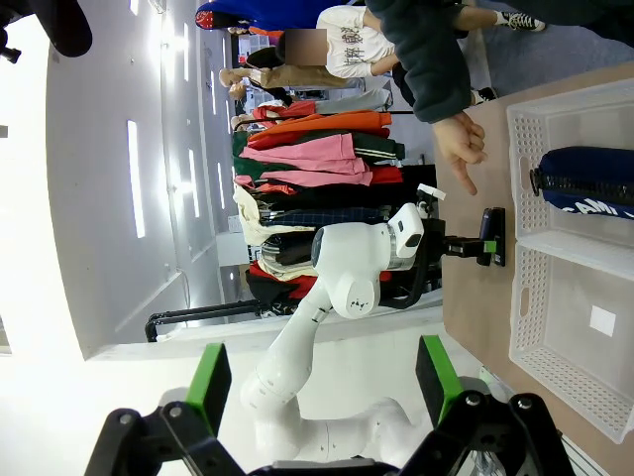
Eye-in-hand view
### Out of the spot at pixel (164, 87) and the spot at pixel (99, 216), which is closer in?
the spot at pixel (99, 216)

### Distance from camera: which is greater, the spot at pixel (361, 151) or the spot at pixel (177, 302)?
the spot at pixel (177, 302)

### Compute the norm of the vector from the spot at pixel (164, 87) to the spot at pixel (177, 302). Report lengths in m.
~2.67 m

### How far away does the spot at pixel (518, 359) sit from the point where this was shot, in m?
~0.53 m

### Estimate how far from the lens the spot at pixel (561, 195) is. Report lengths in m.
~0.39 m

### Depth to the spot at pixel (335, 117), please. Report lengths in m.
~1.82 m

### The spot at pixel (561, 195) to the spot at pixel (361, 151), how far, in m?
~1.46 m

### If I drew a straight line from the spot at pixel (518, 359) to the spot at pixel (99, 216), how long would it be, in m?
~2.62 m

